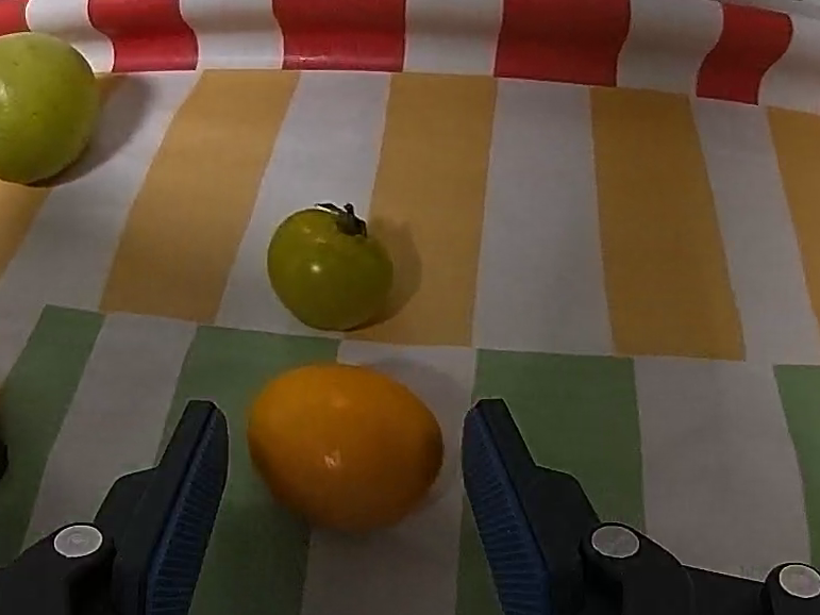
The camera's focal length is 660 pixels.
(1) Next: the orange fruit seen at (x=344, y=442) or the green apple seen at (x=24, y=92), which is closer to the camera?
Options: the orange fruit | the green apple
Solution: the orange fruit
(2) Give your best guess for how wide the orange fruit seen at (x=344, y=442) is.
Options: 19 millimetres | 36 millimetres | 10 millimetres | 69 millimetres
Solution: 36 millimetres
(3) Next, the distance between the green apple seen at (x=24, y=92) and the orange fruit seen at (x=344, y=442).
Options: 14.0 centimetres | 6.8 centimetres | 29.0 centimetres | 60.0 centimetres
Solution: 14.0 centimetres
